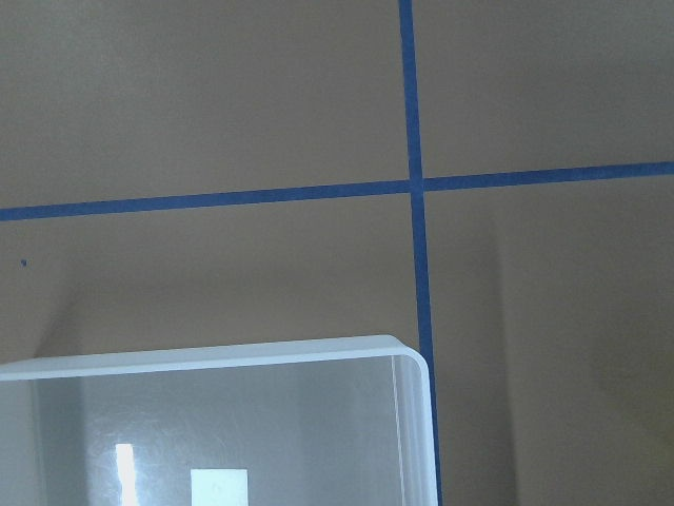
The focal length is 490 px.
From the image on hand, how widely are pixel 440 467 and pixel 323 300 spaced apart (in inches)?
6.08

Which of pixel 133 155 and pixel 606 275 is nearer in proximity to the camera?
pixel 606 275

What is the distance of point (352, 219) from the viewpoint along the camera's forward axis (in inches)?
14.82

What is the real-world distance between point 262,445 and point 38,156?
29.1 cm

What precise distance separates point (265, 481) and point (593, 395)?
0.842 ft

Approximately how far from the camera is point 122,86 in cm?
38.8

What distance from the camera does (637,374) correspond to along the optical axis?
1.189 ft

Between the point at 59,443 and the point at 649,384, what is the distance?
45.8 cm

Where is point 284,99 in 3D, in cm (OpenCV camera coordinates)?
(-4.1, -12.1, 37.9)

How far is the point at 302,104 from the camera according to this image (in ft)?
1.242

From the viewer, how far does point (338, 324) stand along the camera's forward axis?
377mm

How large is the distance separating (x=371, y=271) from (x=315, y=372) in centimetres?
8.9

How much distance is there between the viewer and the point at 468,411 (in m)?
0.371

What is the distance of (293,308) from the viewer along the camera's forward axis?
37.9 cm

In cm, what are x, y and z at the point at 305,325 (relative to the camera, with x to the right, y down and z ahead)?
(-2.4, 5.4, 37.9)

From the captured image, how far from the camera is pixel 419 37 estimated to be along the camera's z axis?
37.3 centimetres

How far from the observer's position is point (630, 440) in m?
0.363

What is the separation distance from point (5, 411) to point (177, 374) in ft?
0.468

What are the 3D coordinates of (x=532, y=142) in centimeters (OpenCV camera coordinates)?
(14.6, -8.5, 36.7)
